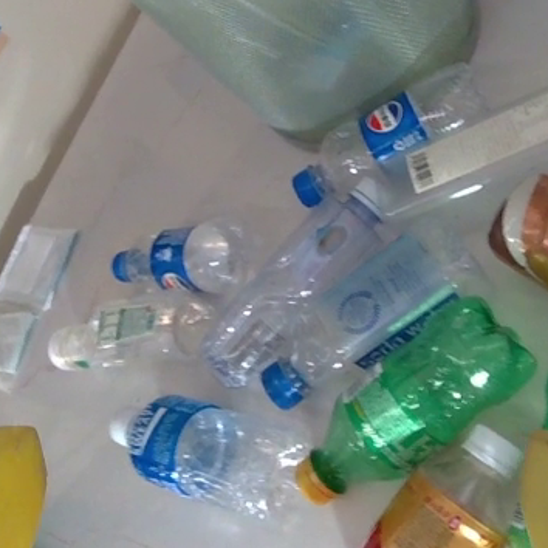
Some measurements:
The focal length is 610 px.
distance from fingertips to the green bottles near (440, 389)	26 cm
